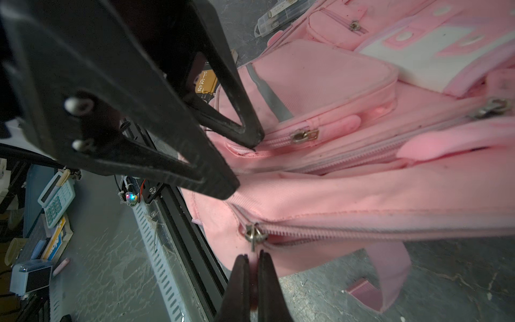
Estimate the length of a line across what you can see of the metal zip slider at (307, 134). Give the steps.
Physical span: about 1.9 cm
Opposite edges: (291, 139), (318, 131)
Span in pixels = sqrt((318 - 291)^2 + (139 - 131)^2) = 28 px
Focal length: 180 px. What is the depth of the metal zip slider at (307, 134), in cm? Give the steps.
Depth = focal length * physical span / span in pixels = 180 * 1.9 / 28 = 12.2 cm
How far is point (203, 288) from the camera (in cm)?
30.3
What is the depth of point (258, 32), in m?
0.406
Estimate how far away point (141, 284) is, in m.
0.363
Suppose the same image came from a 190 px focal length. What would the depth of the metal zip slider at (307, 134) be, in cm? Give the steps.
Depth = focal length * physical span / span in pixels = 190 * 1.9 / 28 = 12.9 cm
